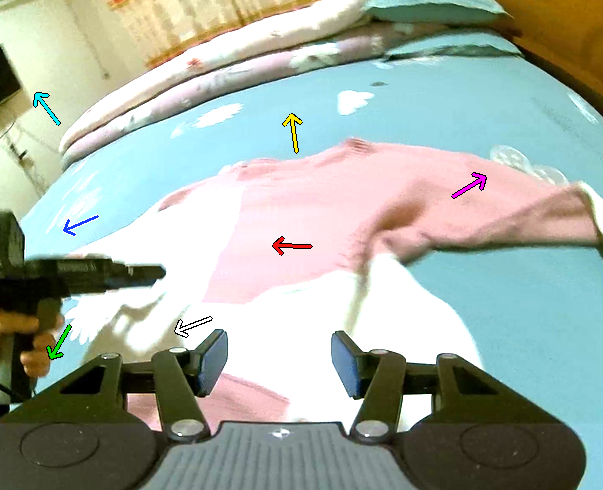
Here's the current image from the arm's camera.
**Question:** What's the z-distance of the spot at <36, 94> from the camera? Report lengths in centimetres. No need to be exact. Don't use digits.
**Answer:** One hundred thirty-eight centimetres

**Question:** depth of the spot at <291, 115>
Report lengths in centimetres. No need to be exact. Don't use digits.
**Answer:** Sixty centimetres

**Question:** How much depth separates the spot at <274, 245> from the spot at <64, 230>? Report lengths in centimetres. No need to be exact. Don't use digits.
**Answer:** Twenty-eight centimetres

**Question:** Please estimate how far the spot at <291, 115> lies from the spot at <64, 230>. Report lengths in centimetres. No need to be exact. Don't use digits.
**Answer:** Sixty-one centimetres

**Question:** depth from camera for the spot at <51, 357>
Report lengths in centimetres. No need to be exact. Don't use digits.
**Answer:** Twenty centimetres

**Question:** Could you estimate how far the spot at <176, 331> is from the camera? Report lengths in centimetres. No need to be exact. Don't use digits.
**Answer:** Twenty-nine centimetres

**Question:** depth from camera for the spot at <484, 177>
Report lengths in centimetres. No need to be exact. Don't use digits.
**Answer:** Thirty centimetres

